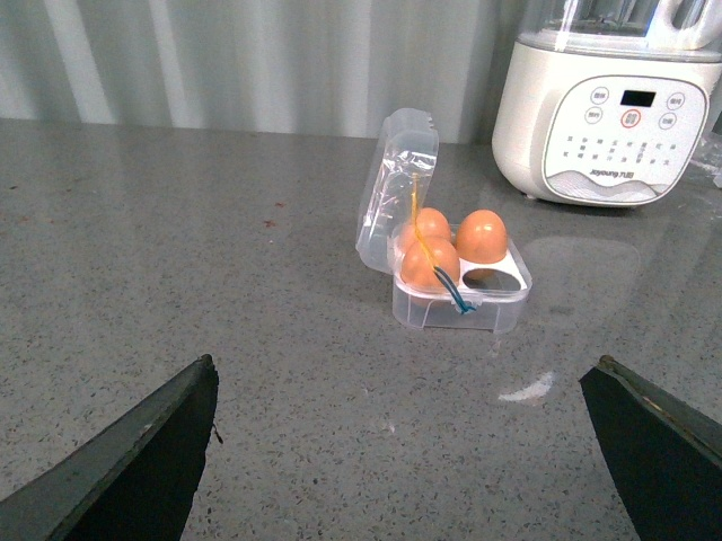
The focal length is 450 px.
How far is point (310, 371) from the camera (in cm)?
29.0
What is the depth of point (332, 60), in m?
0.696
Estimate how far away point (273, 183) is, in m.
0.563
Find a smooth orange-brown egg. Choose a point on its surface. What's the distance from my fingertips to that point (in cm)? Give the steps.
Where the fingertips would meet: at (399, 372), depth ≈ 10.2 cm
Smooth orange-brown egg: at (482, 242), depth ≈ 34.8 cm
Forward = object depth − fingertip depth = 34.8 − 10.2 = 24.6 cm
Right of the fingertips ≈ 8.5 cm
Down from the fingertips ≈ -4.8 cm
Distance = √(forward² + right² + down²) = √(24.6² + 8.5² + (-4.8)²) = 26.5 cm
